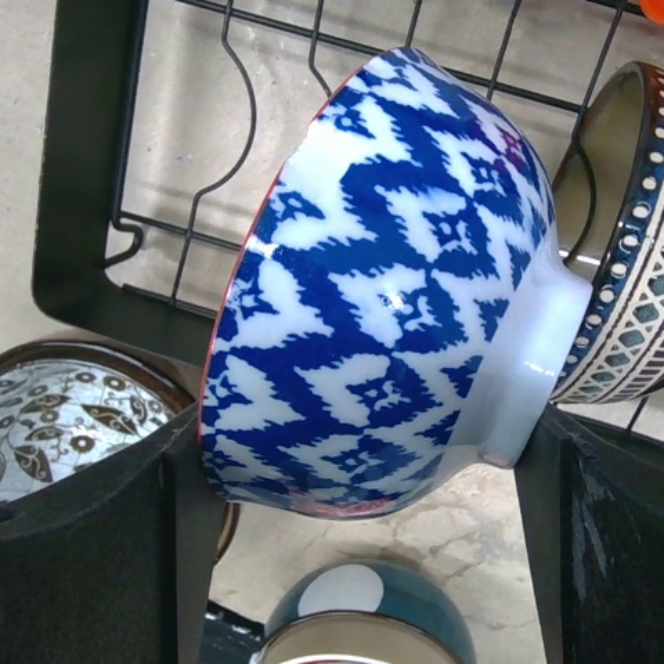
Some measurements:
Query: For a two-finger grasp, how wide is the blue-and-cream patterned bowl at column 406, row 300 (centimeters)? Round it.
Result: About 6 cm.
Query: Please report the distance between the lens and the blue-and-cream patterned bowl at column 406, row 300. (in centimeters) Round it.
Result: About 10 cm.
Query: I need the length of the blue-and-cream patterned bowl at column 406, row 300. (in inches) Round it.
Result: About 3 in.
